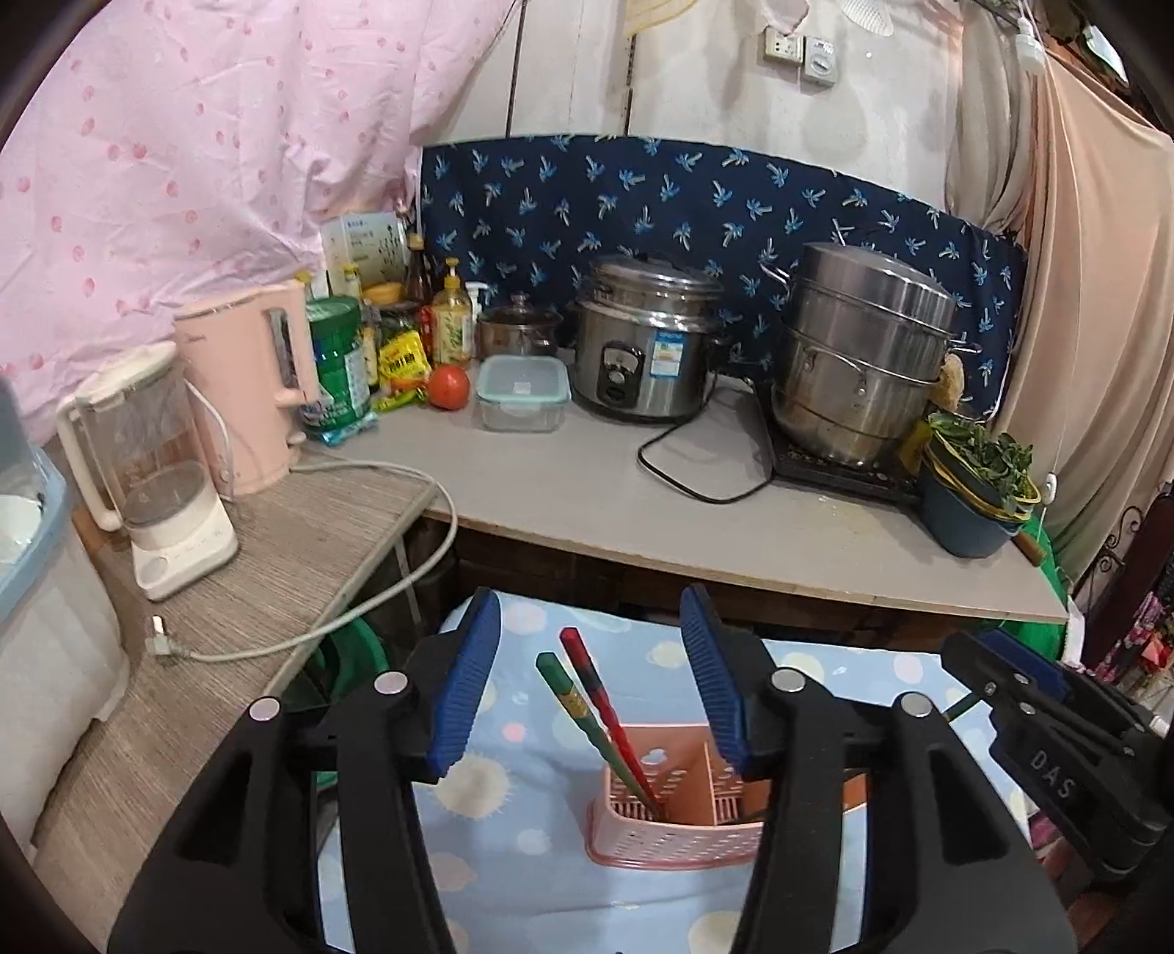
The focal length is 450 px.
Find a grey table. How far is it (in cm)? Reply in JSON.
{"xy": [587, 483], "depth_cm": 60.8}
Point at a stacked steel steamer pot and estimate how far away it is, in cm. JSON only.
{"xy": [858, 352], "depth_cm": 53.5}
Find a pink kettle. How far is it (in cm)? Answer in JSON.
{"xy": [245, 388], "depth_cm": 41.3}
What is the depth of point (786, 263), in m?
0.807
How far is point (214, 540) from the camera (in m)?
0.354
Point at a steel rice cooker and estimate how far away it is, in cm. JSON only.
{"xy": [646, 344], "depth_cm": 68.0}
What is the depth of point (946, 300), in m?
0.461
